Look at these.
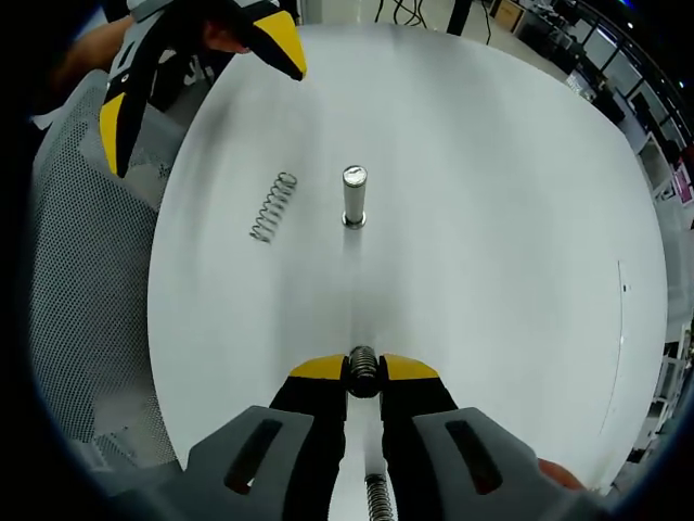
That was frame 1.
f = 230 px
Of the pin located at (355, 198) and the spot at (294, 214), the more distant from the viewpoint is the spot at (294, 214).
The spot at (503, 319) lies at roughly 14.3 centimeters from the camera.
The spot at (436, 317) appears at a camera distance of 14.4 centimeters.
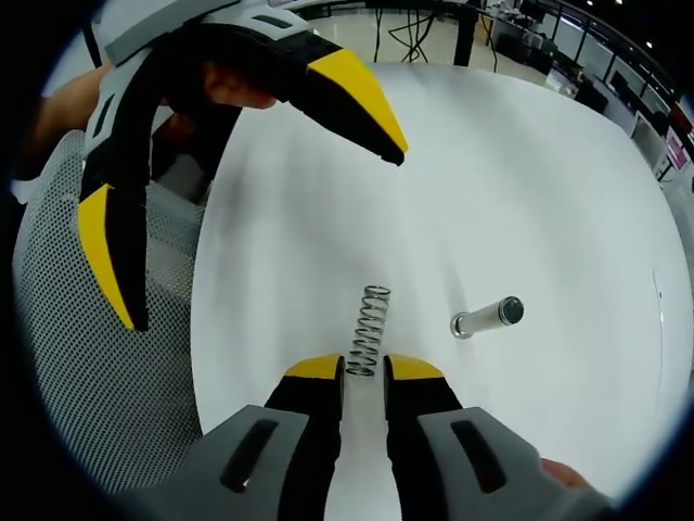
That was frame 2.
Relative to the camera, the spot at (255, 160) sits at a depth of 19.6 centimeters.
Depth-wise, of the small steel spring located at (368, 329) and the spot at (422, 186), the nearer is the small steel spring located at (368, 329).
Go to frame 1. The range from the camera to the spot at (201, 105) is 19.7 centimeters.
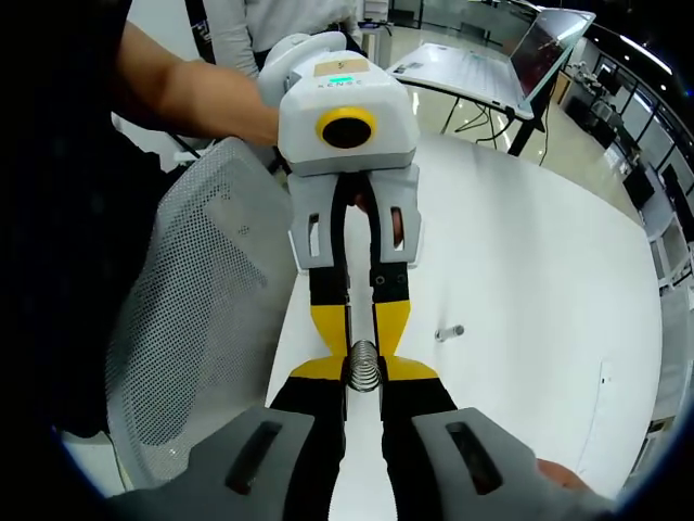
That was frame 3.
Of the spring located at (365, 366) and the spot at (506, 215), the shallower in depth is the spring located at (365, 366).
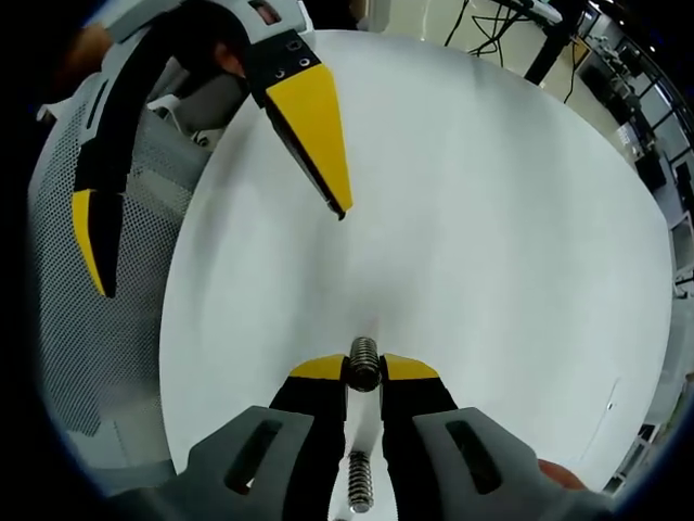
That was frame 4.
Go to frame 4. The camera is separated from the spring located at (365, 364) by 10.1 centimeters.
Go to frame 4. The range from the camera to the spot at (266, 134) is 17.7 centimeters.
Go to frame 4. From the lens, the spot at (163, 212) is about 16.5 centimeters away.
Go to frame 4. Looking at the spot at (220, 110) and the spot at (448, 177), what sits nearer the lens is the spot at (448, 177).
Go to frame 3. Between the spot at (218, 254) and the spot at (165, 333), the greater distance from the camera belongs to the spot at (218, 254).
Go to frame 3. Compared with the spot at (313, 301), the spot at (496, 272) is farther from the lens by 15.5 centimeters.
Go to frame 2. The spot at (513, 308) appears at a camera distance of 7.0 centimeters.
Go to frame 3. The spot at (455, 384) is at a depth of 22.6 centimeters.
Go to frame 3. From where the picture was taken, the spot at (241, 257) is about 25.0 centimeters away.
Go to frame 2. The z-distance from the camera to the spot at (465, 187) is 16.4 centimeters.
